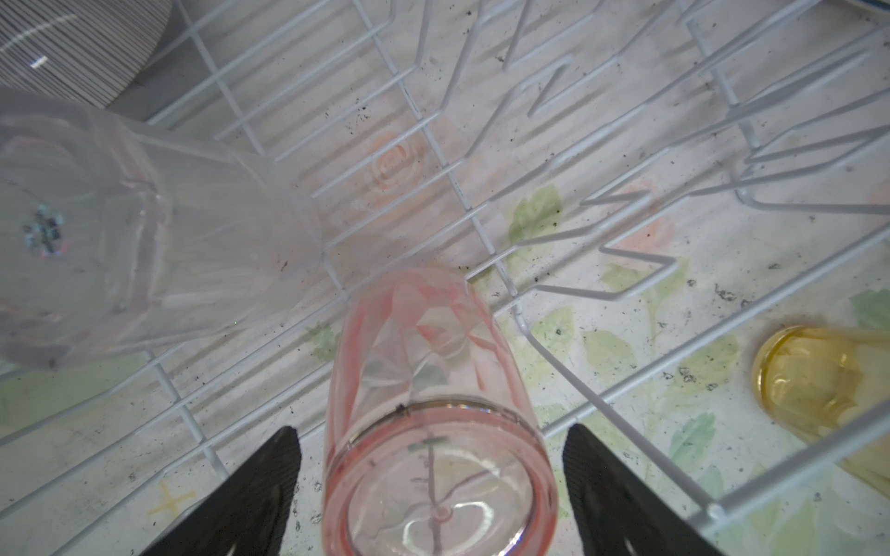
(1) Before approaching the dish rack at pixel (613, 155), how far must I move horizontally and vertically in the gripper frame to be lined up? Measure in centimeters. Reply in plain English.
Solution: Aligning the claw with the dish rack at pixel (613, 155) in the gripper frame takes 11.1 centimeters to the right and 6.0 centimeters up.
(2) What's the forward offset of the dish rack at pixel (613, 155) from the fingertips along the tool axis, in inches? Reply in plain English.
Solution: In the gripper's forward direction, the gap from the tips to the dish rack at pixel (613, 155) measures 5.3 inches.
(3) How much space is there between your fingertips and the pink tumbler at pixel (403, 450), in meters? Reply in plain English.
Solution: The gap between the jaw tips and the pink tumbler at pixel (403, 450) is about 0.022 meters.
